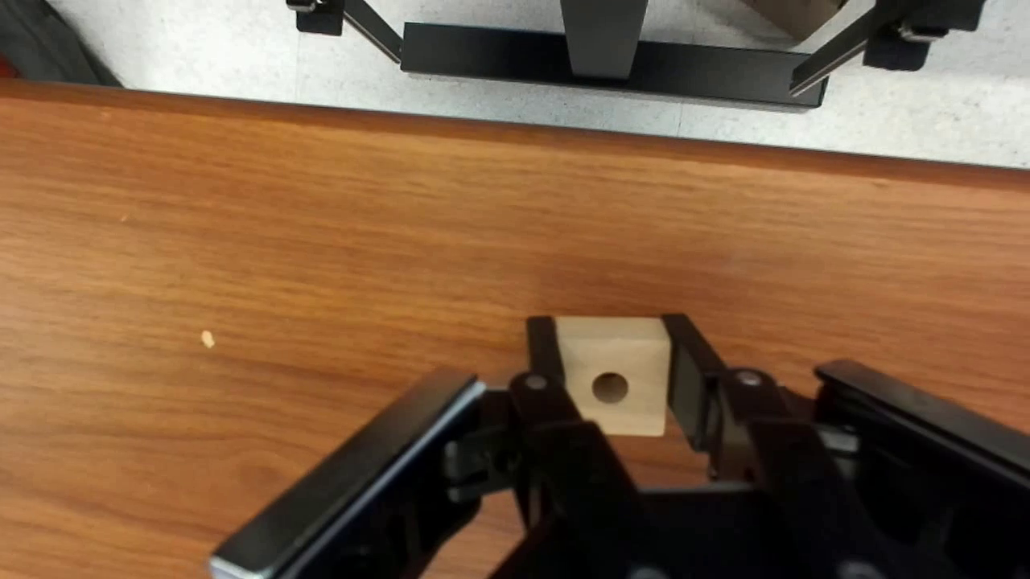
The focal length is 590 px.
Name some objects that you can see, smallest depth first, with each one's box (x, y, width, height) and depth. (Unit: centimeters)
- black metal frame: [286, 0, 700, 109]; 67.4 cm
- dark fabric: [0, 0, 121, 86]; 86.4 cm

